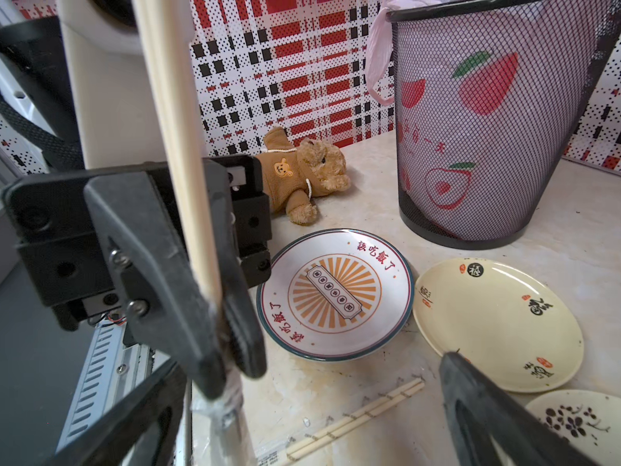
how far away is the spot at pixel (x=606, y=449) from the camera in this shot
1. 20.0 cm
2. 38.3 cm
1. 20.0 cm
Checking: how far is the spot at pixel (x=336, y=255) from my camera right now?
1. 39.9 cm
2. 21.7 cm
1. 39.9 cm
Report the depth value at the spot at pixel (x=294, y=321).
1. 46.6 cm
2. 32.3 cm
2. 32.3 cm
From where this photo was taken, how far away is the spot at pixel (x=298, y=88)?
1. 230.8 cm
2. 123.3 cm
3. 65.8 cm
3. 65.8 cm
Estimate the distance from the camera to the spot at pixel (x=519, y=65).
1. 93.9 cm
2. 23.6 cm
3. 187.4 cm
4. 47.1 cm
2. 23.6 cm
What's the 3D distance the spot at pixel (x=437, y=397) to the spot at pixel (x=519, y=65)?
1. 29.4 cm
2. 103.9 cm
3. 55.3 cm
1. 29.4 cm
I'd like to know which is nearer the camera: the spot at pixel (x=376, y=21) or the spot at pixel (x=437, y=397).
1. the spot at pixel (x=376, y=21)
2. the spot at pixel (x=437, y=397)
2. the spot at pixel (x=437, y=397)
How far are the spot at pixel (x=298, y=88) and the spot at pixel (x=606, y=449) from each other?
1. 72.1 cm
2. 106.0 cm
1. 72.1 cm
